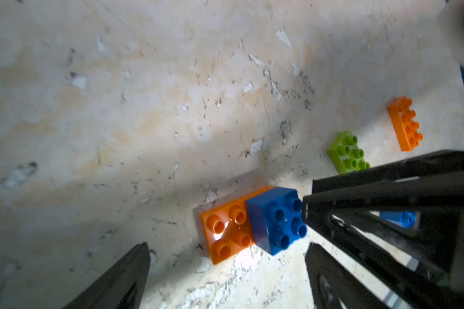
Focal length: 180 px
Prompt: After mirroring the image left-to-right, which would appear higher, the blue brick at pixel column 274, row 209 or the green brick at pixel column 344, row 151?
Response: the green brick

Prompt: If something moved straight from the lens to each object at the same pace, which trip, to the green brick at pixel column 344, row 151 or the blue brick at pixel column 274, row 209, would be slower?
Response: the green brick

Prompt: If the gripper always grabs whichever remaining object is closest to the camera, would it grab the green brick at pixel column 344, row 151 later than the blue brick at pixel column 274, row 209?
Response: yes

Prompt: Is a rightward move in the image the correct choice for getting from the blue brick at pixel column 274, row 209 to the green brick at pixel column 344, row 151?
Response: yes

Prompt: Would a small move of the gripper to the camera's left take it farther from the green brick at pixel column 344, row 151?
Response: yes

